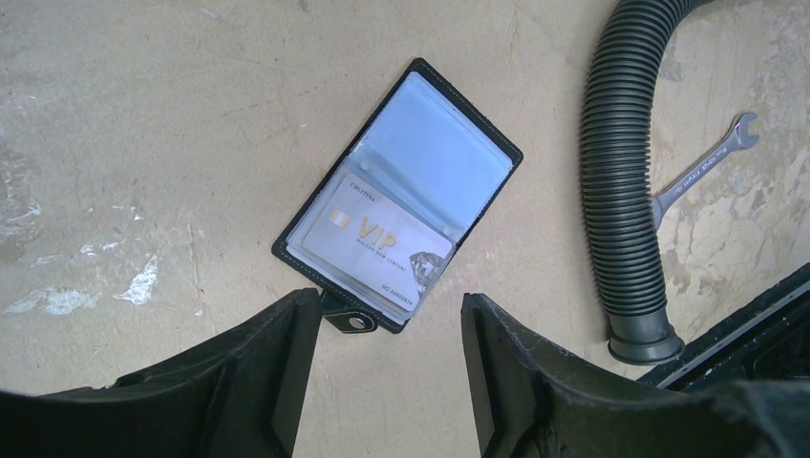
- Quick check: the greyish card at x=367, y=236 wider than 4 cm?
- yep
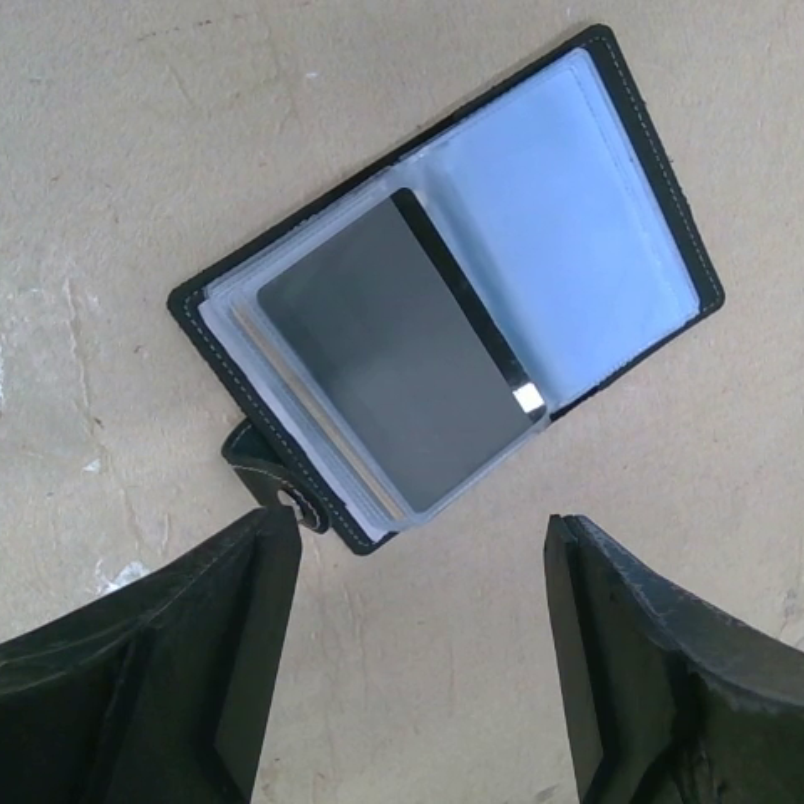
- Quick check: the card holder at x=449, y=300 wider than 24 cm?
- nope
